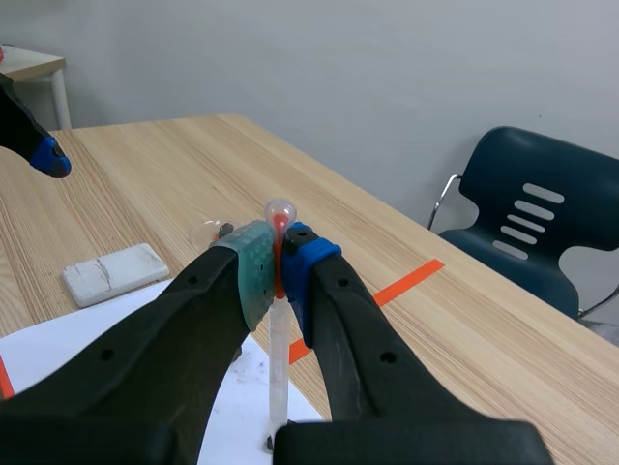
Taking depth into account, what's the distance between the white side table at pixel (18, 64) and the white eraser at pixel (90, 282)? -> 1.376 m
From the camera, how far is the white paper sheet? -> 0.329 m
